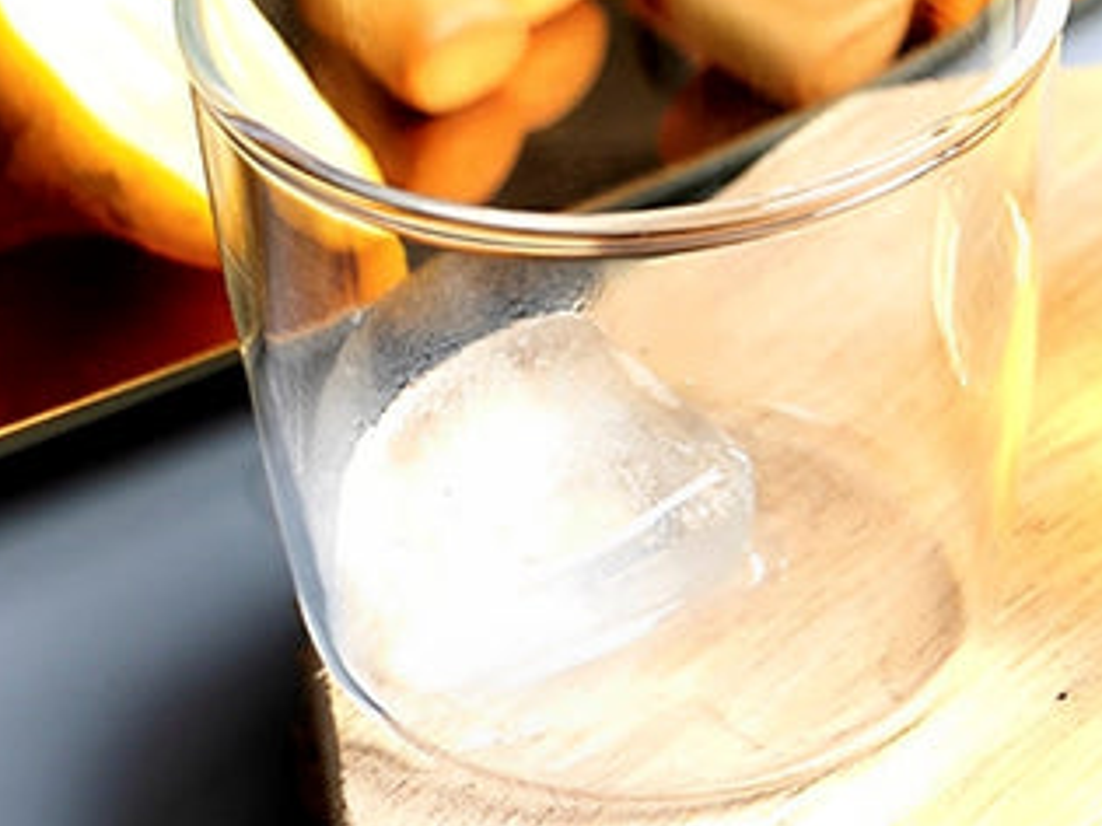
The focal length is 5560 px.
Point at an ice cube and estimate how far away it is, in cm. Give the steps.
Location: (530, 512)
Edges: (334, 600), (718, 428)
Span in pixels = sqrt((718 - 334)**2 + (600 - 428)**2) = 421 px
Actual span ~ 4.1 cm
Depth = focal length * actual span / span in pixels = 5560 * 4.1 / 421 = 54.1 cm
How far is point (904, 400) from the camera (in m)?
0.542
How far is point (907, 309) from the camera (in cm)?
52.7
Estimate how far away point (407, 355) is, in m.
0.518
